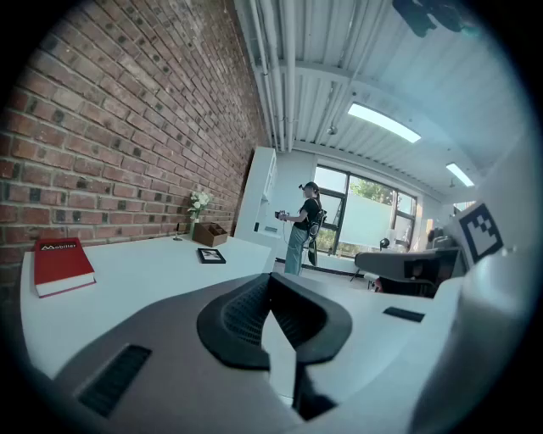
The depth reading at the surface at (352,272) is 2.68 m.
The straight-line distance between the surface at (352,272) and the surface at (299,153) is 3.20 m.
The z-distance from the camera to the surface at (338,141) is 2.41 m.
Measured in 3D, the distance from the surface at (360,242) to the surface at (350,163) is 2.06 m.
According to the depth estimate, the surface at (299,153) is 2.83 m from the camera.
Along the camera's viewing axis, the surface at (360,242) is 2.97 m out.
